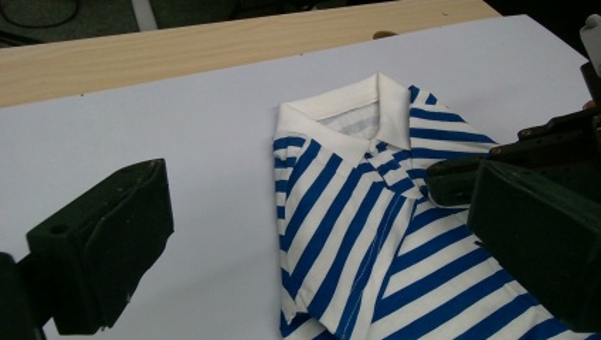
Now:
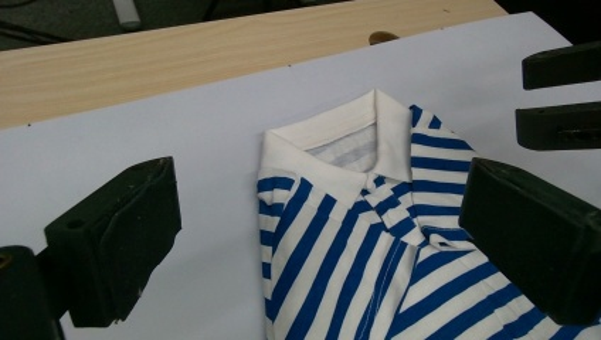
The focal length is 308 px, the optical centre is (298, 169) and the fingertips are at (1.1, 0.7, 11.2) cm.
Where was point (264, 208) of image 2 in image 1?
[279, 164]
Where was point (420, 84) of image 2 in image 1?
[420, 70]
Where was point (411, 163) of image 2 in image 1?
[410, 134]
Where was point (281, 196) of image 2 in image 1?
[293, 152]
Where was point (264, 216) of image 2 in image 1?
[279, 169]
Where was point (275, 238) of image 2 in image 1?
[288, 186]
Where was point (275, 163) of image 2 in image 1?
[289, 128]
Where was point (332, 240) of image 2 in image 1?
[338, 190]
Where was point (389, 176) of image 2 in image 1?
[390, 143]
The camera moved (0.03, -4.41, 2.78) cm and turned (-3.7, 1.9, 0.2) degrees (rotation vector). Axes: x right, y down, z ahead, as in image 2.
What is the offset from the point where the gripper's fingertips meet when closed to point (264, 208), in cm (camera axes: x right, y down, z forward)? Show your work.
Same point in image 1: (279, 164)
Lens distortion: small
Corrected for the turn = (279, 164) rotated by (3.7, -1.9, -0.2) degrees = (269, 144)
Disparity in y = 144 - 208 = -64 px
Pixels from centre = 144 - 169 = -25 px
Depth = (focal length * move down - pixels from centre * move ahead) / disparity = (308 * (-4.41) - (-25) * 2.78) / (-64) = (-1358.28 - (-69.5)) / (-64) = -1288.78 / (-64) = 20.1 cm
Right of the camera = (x - centre x) * depth / focal length = (264 - 298) * 20.1 / 308 = -2.2 cm
Down from the camera = (y - centre y) * depth / focal length = (208 - 169) * 20.1 / 308 = 2.5 cm
From the fingertips = (right, down, depth) - fingertips = (-2.2, 2.5, 20.1) - (1.1, 0.7, 11.2) = (-3.3, 1.8, 8.9) cm
If I closed now, would that point be between the fingertips? no
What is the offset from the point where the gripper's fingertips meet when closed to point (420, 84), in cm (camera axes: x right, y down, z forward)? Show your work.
Same point in image 1: (420, 70)
Lens distortion: small
Corrected for the turn = (420, 70) rotated by (3.7, -1.9, -0.2) degrees = (411, 49)
Disparity in y = 49 - 84 = -35 px
Pixels from centre = 49 - 169 = -120 px
Depth = (focal length * move down - pixels from centre * move ahead) / disparity = (308 * (-4.41) - (-120) * 2.78) / (-35) = (-1358.28 - (-333.6)) / (-35) = -1024.68 / (-35) = 29.3 cm
Right of the camera = (x - centre x) * depth / focal length = (420 - 298) * 29.3 / 308 = 11.6 cm
Down from the camera = (y - centre y) * depth / focal length = (84 - 169) * 29.3 / 308 = -8.1 cm
From the fingertips = (right, down, depth) - fingertips = (11.6, -8.1, 29.3) - (1.1, 0.7, 11.2) = (10.5, -8.8, 18.1) cm
If I closed now, would that point be between the fingertips? no
